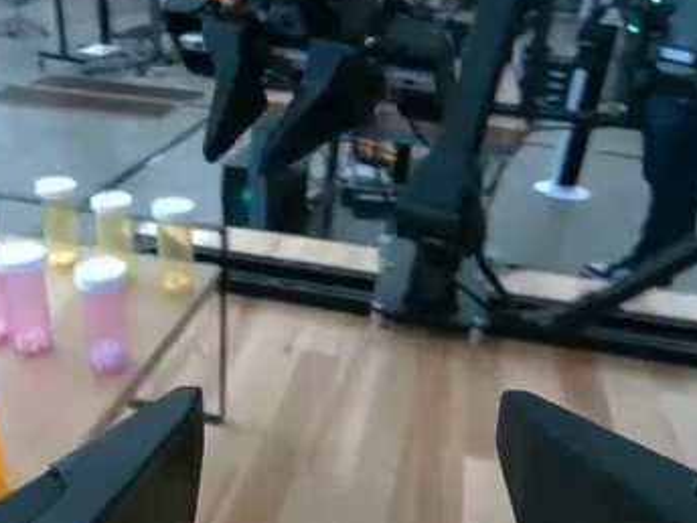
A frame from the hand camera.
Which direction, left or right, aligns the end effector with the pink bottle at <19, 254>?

left

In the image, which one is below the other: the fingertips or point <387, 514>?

point <387, 514>

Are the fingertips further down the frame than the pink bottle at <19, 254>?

yes

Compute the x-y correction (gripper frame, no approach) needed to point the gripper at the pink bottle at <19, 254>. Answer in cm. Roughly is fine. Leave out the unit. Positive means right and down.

(-17, 4)

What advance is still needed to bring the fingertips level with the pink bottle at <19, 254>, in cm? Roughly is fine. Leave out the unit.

26

